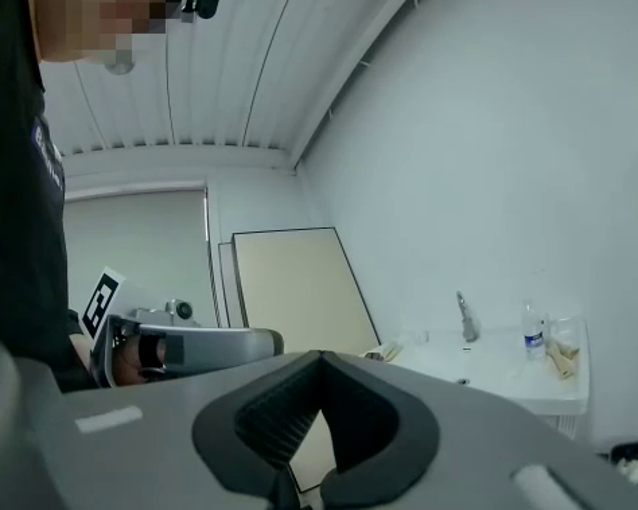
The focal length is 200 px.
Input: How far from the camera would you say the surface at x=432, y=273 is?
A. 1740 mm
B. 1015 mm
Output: B. 1015 mm
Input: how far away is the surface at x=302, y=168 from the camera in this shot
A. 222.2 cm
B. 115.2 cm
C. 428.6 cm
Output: A. 222.2 cm
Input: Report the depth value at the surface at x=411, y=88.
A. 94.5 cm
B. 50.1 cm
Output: A. 94.5 cm
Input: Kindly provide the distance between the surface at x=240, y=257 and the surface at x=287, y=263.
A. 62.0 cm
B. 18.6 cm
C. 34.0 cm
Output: C. 34.0 cm
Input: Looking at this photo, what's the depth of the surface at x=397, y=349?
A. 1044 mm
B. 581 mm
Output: A. 1044 mm
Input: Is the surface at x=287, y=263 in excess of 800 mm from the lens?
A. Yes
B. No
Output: A. Yes
